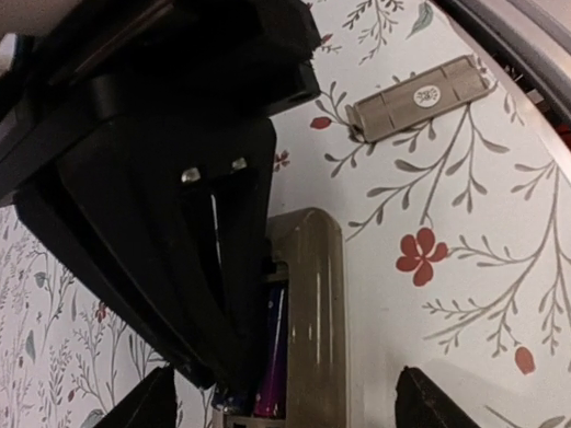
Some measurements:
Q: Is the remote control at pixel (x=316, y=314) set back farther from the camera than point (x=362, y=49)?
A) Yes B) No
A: B)
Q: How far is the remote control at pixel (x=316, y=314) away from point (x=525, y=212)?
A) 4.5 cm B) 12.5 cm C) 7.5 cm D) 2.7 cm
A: C)
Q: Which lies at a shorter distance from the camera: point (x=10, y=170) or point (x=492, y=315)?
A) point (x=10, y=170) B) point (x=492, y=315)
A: A)
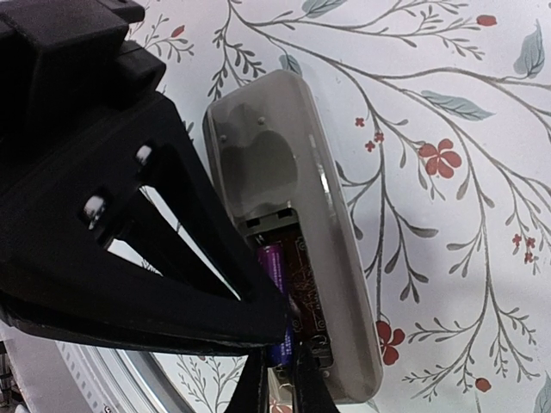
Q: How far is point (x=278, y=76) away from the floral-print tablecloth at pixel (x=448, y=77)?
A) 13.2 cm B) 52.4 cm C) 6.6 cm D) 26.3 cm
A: C)
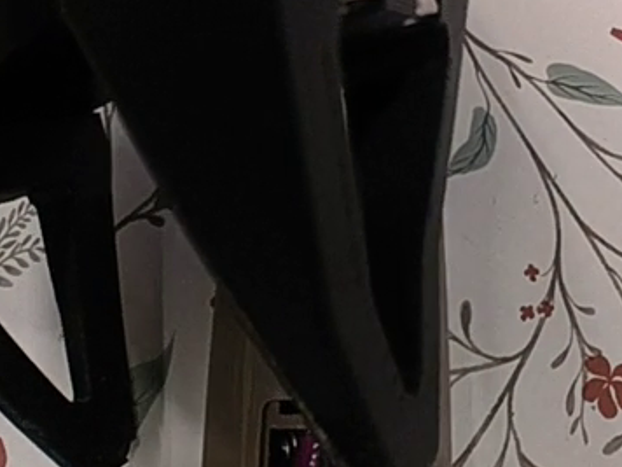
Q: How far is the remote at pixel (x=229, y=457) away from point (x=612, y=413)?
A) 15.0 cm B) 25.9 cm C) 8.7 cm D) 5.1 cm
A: C)
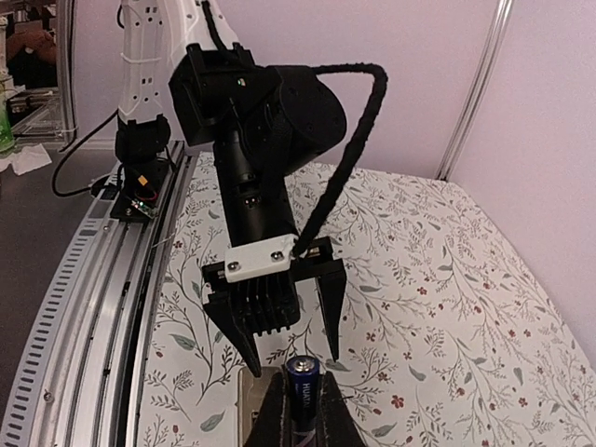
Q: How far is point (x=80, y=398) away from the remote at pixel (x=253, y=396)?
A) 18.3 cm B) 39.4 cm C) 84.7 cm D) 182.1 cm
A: A)
